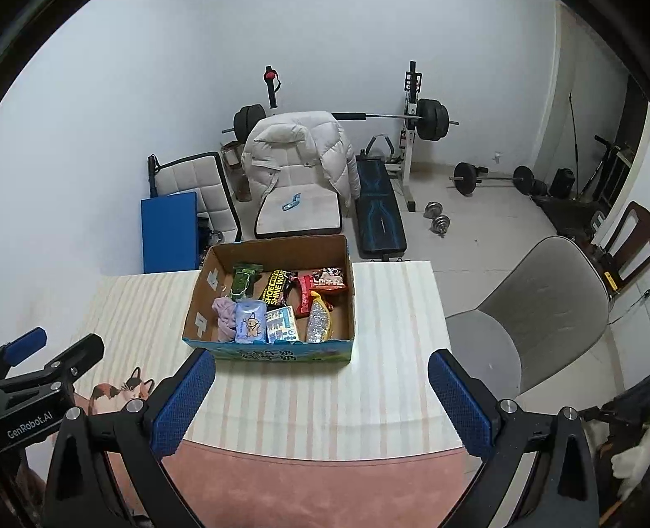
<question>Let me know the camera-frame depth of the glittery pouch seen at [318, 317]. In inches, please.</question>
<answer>About 19.3 in from the camera.</answer>
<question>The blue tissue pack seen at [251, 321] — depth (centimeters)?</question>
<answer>49.3 cm.</answer>
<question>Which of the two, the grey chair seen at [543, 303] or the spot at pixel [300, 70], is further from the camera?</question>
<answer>Looks like the spot at pixel [300, 70].</answer>
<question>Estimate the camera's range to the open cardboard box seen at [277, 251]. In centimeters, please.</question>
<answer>Somewhere near 58.1 cm.</answer>
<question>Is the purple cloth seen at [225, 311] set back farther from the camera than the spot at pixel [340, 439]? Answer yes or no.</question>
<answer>yes</answer>
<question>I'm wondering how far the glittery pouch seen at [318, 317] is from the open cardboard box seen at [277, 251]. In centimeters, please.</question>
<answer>Close to 18.9 cm.</answer>
